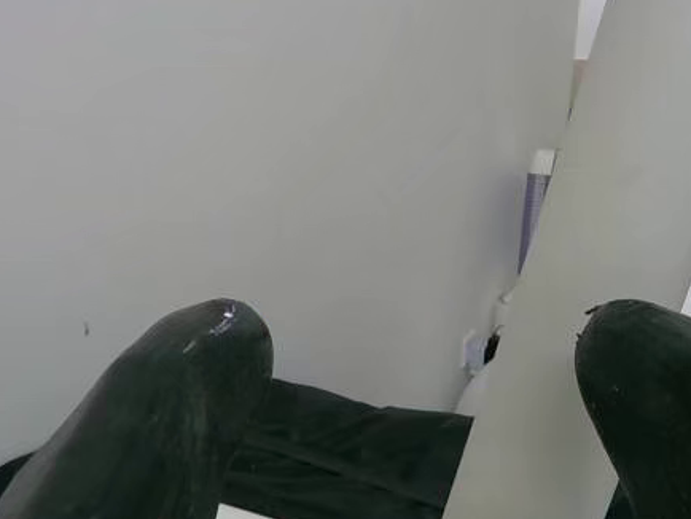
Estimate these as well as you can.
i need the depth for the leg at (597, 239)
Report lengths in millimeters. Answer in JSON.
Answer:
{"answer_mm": 102}
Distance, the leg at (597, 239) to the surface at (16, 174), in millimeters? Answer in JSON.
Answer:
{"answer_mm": 509}
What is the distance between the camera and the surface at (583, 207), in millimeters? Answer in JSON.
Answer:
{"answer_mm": 105}
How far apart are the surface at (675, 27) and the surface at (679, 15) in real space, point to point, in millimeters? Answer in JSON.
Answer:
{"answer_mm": 2}
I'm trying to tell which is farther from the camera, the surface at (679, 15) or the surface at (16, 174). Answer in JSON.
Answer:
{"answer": "surface at (16, 174)"}
